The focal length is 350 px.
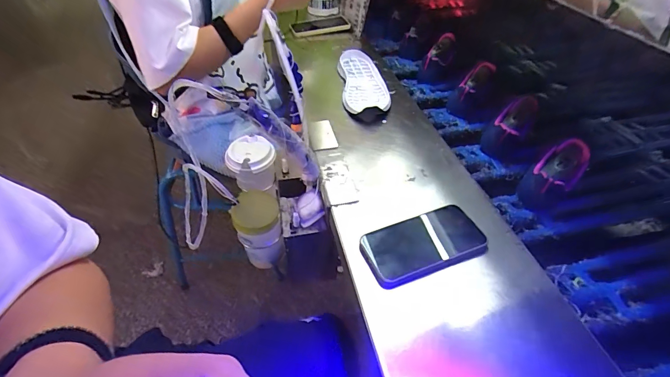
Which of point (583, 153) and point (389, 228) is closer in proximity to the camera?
point (389, 228)

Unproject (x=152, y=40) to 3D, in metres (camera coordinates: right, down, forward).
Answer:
(-0.291, -0.237, 0.556)

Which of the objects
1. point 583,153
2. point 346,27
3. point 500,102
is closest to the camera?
point 583,153

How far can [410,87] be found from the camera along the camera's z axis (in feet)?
2.901

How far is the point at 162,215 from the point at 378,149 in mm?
748

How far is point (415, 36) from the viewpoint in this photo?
0.938 m

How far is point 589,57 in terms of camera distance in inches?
38.08

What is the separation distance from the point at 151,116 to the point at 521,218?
85.4cm

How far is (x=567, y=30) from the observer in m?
0.969

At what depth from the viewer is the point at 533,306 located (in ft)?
1.489

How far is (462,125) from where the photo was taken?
760 millimetres

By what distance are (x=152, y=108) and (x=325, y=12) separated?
681 mm

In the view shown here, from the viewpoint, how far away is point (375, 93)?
0.769m

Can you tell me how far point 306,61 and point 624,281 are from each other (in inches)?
34.46

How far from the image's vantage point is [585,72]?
979 millimetres

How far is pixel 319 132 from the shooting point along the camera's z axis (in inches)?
26.18

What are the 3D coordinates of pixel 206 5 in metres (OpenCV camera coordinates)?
(-0.249, -0.355, 0.675)

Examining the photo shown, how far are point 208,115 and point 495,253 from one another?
65.2cm

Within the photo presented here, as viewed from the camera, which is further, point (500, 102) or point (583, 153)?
point (500, 102)

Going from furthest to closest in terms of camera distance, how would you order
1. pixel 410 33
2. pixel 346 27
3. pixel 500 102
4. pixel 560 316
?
pixel 346 27 → pixel 410 33 → pixel 500 102 → pixel 560 316

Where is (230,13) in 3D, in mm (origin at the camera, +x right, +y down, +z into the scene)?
(-236, -393, 785)

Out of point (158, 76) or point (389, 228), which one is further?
point (158, 76)

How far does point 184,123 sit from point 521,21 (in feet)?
3.394
